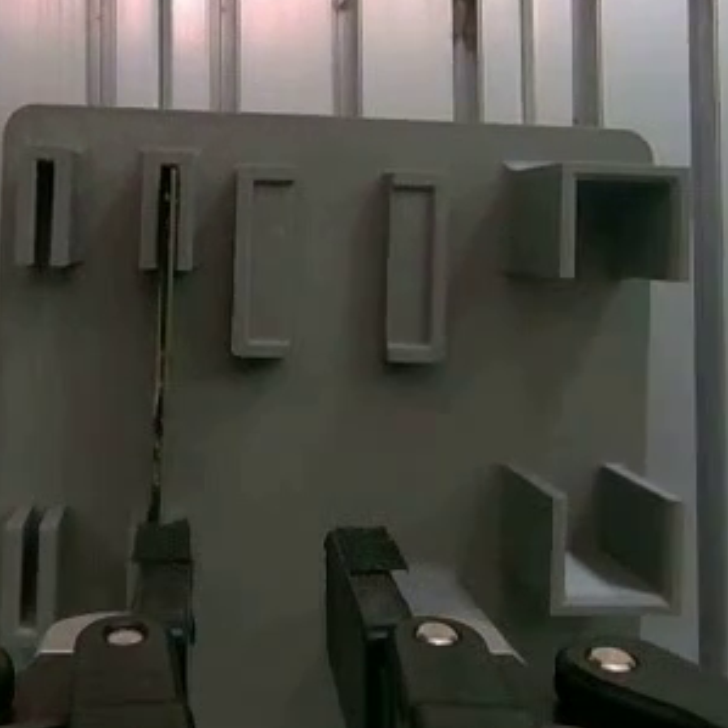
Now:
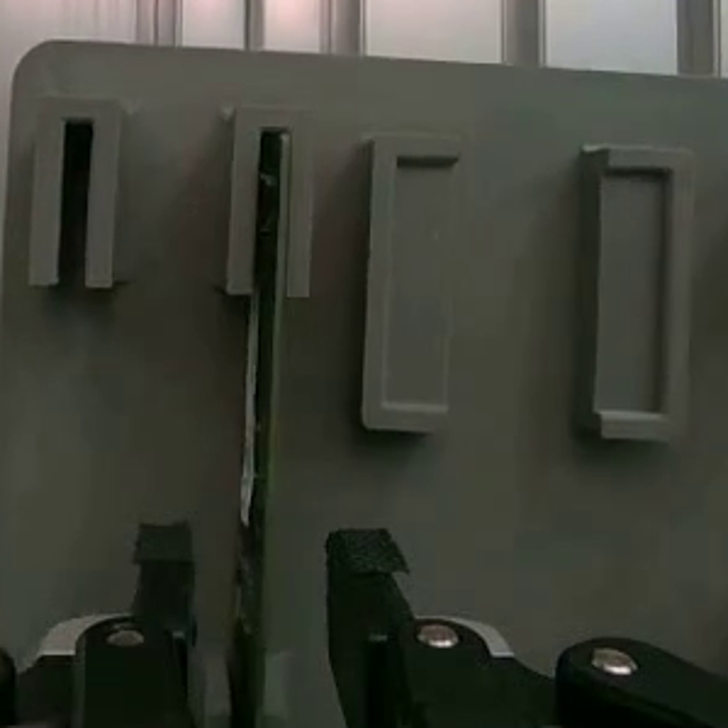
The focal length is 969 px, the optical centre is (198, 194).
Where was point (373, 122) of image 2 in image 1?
[239, 156]
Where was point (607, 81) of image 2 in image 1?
[399, 125]
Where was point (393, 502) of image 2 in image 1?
[258, 406]
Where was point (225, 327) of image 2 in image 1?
[141, 289]
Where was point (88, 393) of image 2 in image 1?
[56, 336]
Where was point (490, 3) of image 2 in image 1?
[324, 73]
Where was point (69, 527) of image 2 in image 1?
[44, 424]
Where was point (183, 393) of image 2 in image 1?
[118, 335]
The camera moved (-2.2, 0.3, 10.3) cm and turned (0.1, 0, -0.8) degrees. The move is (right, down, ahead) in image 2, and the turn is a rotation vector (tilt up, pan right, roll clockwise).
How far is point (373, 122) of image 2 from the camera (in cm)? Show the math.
In image 1: (239, 156)
Lens distortion: small
Corrected for the turn = (239, 156) rotated by (-0.1, 0, 0.8) degrees = (240, 158)
Parallax in x = 240 - 373 = -133 px
Pixels from centre = 240 - 198 = 42 px
Depth = (focal length * move right - pixels from centre * move ahead) / parallax = (969 * (-2.2) - 42 * 10.3) / (-133) = (-2131.8 - 432.6) / (-133) = -2564.4 / (-133) = 19.3 cm
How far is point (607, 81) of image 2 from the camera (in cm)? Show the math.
In image 1: (399, 125)
Lens distortion: small
Corrected for the turn = (399, 125) rotated by (-0.1, 0, 0.8) degrees = (400, 130)
Parallax in x = 400 - 607 = -207 px
Pixels from centre = 400 - 198 = 202 px
Depth = (focal length * move right - pixels from centre * move ahead) / parallax = (969 * (-2.2) - 202 * 10.3) / (-207) = (-2131.8 - 2080.6) / (-207) = -4212.4 / (-207) = 20.3 cm
